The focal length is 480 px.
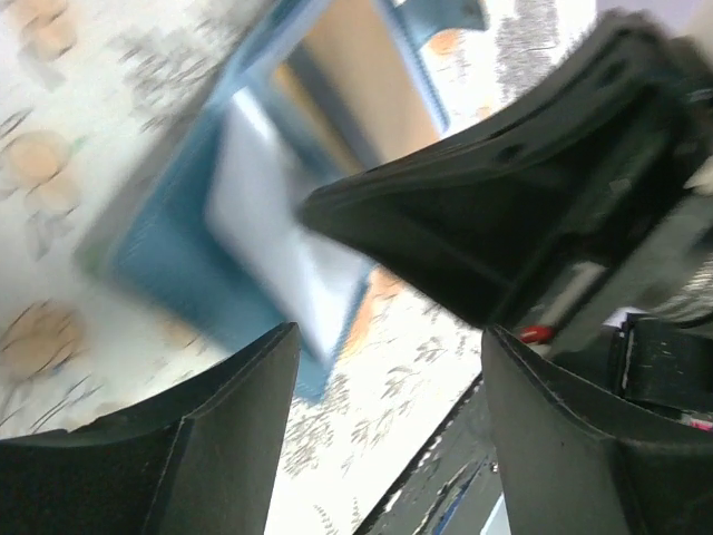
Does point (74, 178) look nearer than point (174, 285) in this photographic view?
Yes

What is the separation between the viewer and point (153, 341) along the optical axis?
0.148 metres

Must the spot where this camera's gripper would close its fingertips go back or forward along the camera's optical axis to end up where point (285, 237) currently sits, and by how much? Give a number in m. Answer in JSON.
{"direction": "forward", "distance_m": 0.024}

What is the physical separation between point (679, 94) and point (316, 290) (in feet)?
0.434

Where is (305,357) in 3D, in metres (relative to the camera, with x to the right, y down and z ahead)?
(-0.020, 0.036, 0.192)

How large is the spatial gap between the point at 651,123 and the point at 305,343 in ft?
0.450

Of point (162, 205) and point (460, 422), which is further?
point (460, 422)

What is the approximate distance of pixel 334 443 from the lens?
0.217 m

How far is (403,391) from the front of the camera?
260mm

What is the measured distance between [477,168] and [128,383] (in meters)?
0.119

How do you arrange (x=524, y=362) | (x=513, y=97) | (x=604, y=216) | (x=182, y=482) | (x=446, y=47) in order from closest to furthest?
(x=182, y=482) → (x=524, y=362) → (x=604, y=216) → (x=446, y=47) → (x=513, y=97)

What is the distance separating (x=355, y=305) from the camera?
0.711 feet

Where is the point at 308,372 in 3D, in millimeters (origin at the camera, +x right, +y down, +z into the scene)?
(-19, 43, 195)

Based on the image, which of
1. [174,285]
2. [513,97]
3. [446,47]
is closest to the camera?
[174,285]

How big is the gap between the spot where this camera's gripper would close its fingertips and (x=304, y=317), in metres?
0.048

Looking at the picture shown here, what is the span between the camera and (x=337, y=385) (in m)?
0.215

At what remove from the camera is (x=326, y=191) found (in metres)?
0.172

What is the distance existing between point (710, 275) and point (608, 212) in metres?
0.039

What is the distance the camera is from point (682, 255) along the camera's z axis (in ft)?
0.420

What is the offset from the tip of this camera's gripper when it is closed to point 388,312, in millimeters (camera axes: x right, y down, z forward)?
(6, 3, 94)

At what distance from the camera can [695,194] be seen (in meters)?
0.106

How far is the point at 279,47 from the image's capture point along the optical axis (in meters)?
0.166

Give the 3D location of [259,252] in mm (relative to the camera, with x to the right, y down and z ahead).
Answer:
(-32, -5, 165)

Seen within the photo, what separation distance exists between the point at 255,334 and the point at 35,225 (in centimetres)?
7.4

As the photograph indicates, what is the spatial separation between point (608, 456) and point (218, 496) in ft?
0.213

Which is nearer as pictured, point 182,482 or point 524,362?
point 182,482

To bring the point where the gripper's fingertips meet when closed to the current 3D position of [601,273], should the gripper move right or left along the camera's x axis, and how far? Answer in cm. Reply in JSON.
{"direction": "right", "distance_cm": 6.0}
